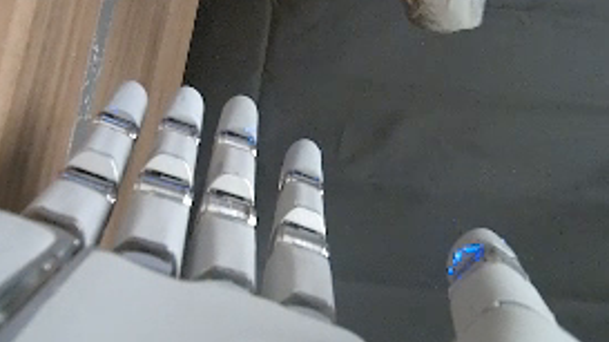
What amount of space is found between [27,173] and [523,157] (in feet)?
1.64

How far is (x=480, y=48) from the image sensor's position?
0.56 metres

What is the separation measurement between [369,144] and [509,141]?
0.510 feet

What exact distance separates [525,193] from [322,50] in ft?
0.86

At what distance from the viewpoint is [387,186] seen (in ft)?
1.74

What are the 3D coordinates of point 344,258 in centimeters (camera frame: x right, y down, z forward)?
(4.0, 8.4, 51.8)

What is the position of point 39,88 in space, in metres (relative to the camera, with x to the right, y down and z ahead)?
(-0.107, -0.031, 0.193)

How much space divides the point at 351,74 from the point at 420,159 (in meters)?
0.11

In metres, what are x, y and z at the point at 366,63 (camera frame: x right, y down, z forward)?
(0.066, -0.108, 0.546)

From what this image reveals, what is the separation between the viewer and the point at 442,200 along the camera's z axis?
1.765 ft

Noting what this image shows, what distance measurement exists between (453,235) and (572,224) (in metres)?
0.14

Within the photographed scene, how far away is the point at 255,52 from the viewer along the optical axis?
541mm

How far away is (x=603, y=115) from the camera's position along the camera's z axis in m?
0.57

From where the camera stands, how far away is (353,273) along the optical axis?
518mm

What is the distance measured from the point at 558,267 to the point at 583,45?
0.23m

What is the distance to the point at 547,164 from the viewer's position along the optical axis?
559 mm

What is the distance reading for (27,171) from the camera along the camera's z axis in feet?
0.65

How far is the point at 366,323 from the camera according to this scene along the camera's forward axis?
1.693 feet
